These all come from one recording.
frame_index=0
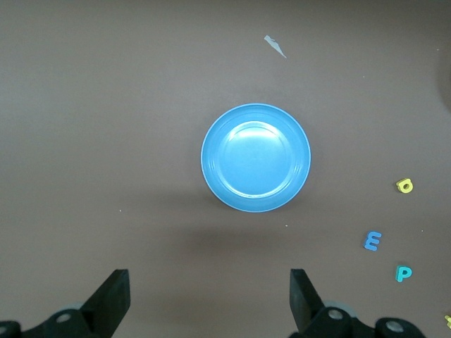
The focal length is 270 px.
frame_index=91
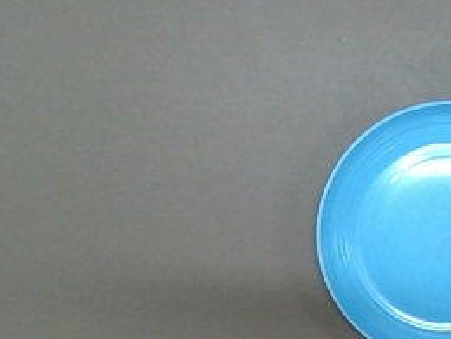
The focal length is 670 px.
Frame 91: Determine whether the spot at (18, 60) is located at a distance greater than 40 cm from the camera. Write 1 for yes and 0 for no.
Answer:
1
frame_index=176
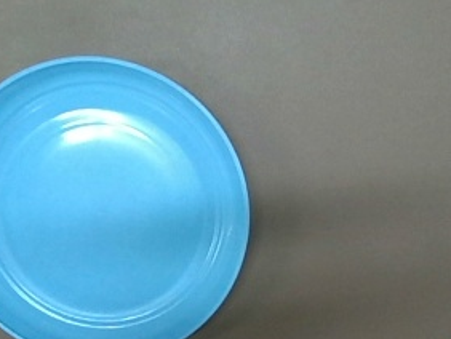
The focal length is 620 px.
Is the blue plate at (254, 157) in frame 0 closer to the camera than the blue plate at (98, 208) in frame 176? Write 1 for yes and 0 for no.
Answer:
0
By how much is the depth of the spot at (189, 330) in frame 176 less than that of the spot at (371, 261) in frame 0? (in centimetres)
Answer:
13.2 cm.
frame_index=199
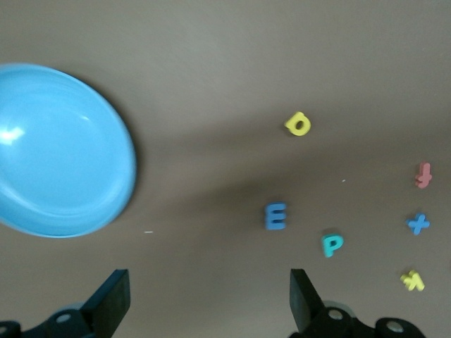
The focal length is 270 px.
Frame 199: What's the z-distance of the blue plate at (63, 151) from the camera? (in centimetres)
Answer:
Around 32.1 cm.
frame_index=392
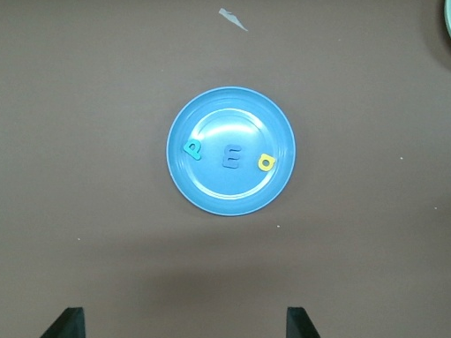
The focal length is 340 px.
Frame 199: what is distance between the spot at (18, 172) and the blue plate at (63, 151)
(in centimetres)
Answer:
Around 6.1 cm.
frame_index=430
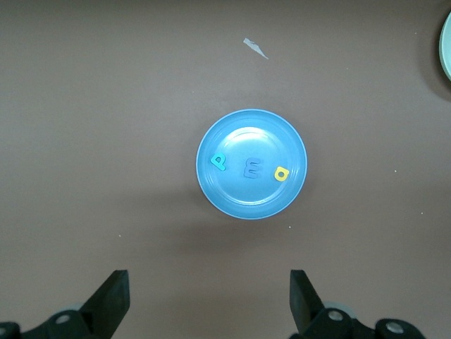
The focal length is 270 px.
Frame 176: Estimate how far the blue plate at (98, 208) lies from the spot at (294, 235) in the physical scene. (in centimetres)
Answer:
Around 13.4 cm.
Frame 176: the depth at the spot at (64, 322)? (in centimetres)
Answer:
Around 41.0 cm.
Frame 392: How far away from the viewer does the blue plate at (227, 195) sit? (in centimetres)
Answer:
Around 54.6 cm.
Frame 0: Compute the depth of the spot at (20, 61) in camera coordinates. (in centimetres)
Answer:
Around 51.0 cm.
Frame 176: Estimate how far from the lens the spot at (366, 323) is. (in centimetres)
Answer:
Around 43.0 cm.
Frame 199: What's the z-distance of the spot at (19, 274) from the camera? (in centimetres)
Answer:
Around 37.3 cm.
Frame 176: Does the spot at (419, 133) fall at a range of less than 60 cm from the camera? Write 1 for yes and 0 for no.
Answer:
1
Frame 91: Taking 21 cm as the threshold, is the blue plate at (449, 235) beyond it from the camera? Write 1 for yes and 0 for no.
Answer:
1
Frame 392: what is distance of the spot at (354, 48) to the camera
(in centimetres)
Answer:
Around 56.2 cm.
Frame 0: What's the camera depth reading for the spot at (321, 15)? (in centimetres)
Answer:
Around 48.9 cm.
